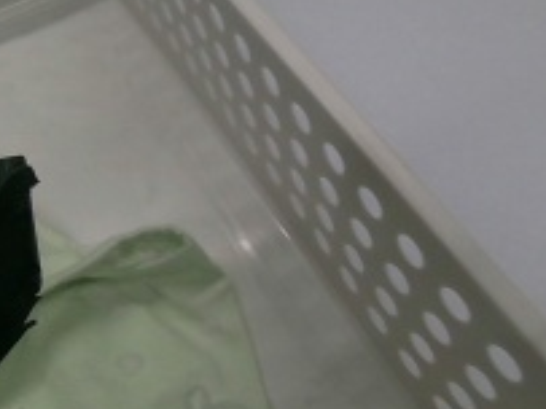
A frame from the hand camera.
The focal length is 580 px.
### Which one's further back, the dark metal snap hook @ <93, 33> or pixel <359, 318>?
I don't see a dark metal snap hook.

